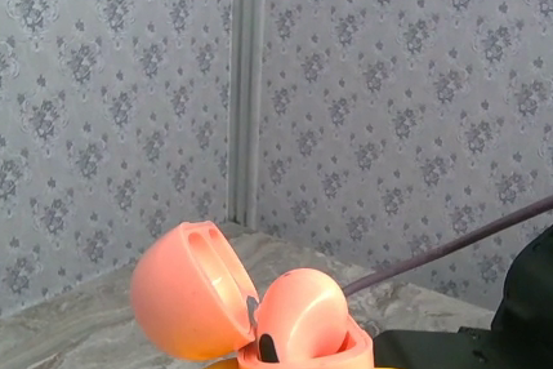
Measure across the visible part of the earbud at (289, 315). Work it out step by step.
True span ≈ 1.6 cm
Opposite edges: (255, 320), (347, 309)
Span in the image = √((347 − 255)² + (320 − 309)²) = 93 px
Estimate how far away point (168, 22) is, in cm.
75.8
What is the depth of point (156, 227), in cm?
83.7
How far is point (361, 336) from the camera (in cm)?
8.2
